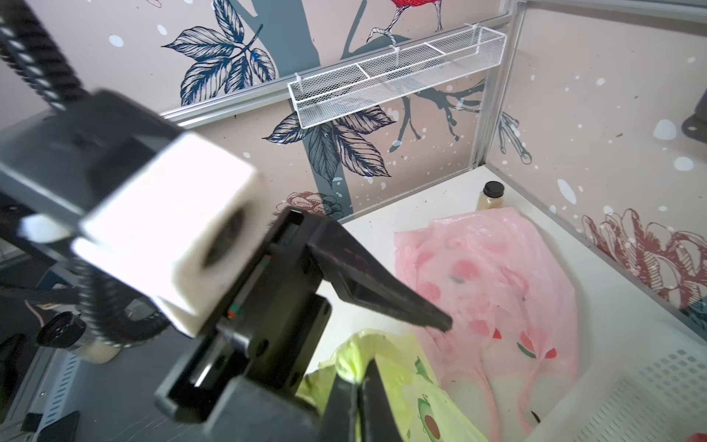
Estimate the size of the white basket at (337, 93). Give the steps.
True span ≈ 45.1 cm
Edge pixels: (293, 104), (505, 40)
Span in pixels = √((505 - 293)² + (104 - 40)²) = 221 px
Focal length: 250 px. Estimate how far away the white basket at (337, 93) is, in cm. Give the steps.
Distance from the camera = focal length · true span / span in pixels = 250 · 45.1 / 221 = 51.0 cm
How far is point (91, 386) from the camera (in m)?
0.54
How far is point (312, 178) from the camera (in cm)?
67.9
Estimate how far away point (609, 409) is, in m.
0.39
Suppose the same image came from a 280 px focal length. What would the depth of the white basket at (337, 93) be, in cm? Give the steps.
Distance from the camera = focal length · true span / span in pixels = 280 · 45.1 / 221 = 57.1 cm
